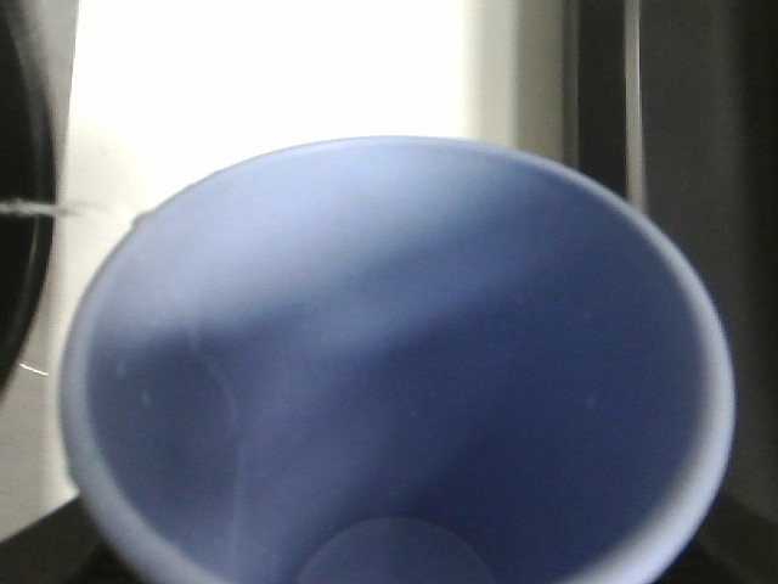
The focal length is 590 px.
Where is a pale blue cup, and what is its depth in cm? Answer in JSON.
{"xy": [402, 365], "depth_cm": 13.6}
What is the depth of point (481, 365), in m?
0.130
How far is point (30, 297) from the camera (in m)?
0.159
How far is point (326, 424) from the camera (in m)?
0.133
